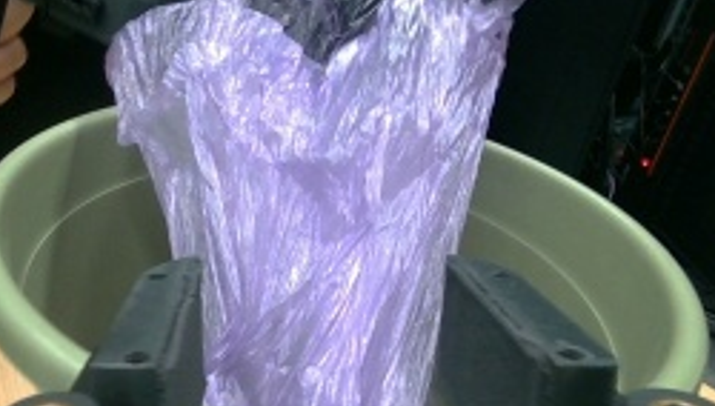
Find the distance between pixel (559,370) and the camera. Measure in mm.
73

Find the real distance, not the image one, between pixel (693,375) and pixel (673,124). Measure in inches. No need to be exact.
79

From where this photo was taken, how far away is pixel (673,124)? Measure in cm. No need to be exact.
197

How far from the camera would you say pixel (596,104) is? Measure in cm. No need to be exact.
159

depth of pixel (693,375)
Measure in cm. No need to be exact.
16

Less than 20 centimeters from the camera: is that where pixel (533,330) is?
Yes

